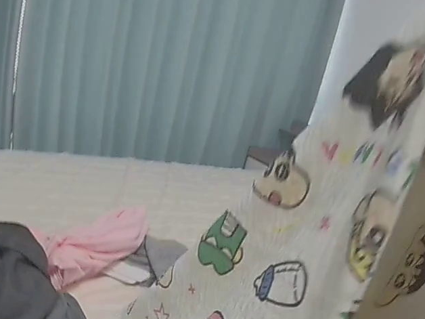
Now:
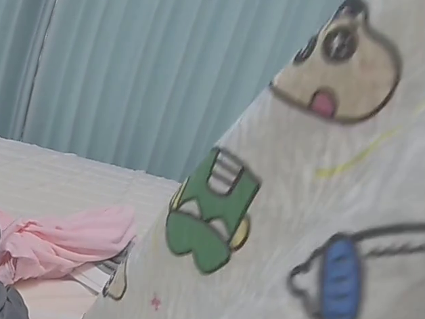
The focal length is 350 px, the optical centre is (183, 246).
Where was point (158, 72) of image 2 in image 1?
[130, 59]
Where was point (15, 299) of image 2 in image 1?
[72, 302]
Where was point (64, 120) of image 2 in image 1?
[49, 119]
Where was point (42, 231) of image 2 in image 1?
[77, 242]
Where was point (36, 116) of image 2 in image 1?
[22, 120]
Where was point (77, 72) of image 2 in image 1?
[54, 71]
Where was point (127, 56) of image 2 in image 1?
[99, 49]
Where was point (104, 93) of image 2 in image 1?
[83, 88]
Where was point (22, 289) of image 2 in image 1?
[71, 292]
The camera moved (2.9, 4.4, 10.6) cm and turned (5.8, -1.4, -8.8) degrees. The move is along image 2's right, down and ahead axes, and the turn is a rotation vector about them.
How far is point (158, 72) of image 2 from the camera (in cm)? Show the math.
Match in image 1: (130, 59)
Lens distortion: too large to triangulate
Depth by eye ≈ 140.0 cm
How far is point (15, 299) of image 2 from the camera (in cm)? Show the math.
Match in image 1: (72, 302)
Lens distortion: too large to triangulate
Depth by eye ≈ 37.2 cm
